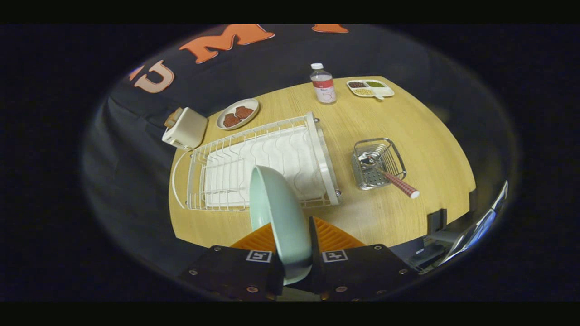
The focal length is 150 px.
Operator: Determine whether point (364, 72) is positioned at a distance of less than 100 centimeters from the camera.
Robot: yes
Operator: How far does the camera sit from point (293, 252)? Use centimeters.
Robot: 8.2 centimeters
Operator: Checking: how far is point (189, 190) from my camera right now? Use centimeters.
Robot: 37.2 centimeters
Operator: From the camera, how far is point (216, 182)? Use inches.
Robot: 16.8 inches
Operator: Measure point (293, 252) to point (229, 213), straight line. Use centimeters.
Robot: 34.6 centimeters
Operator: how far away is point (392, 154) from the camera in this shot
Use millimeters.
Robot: 294 millimeters
